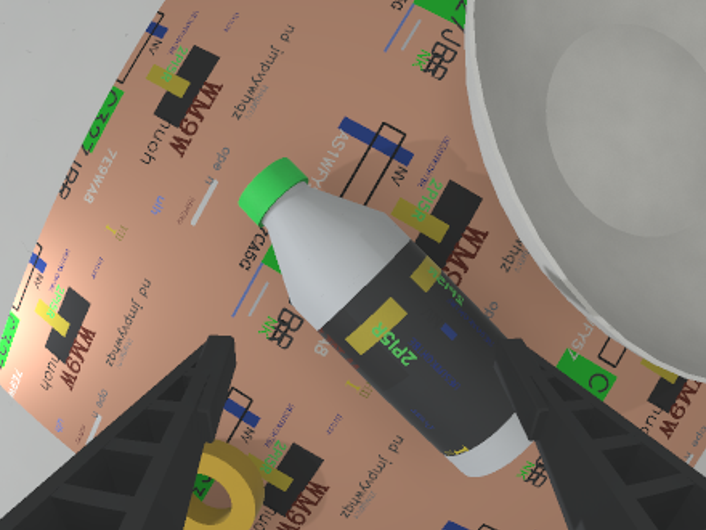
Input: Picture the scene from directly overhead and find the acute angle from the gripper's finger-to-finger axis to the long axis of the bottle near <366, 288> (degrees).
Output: 44°.
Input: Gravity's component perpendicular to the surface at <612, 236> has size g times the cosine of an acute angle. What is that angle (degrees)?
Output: 39°.
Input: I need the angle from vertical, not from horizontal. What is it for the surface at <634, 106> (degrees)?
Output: 90°.
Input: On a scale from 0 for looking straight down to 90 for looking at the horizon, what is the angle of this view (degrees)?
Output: 6°.
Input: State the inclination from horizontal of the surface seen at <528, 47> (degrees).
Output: 45°.
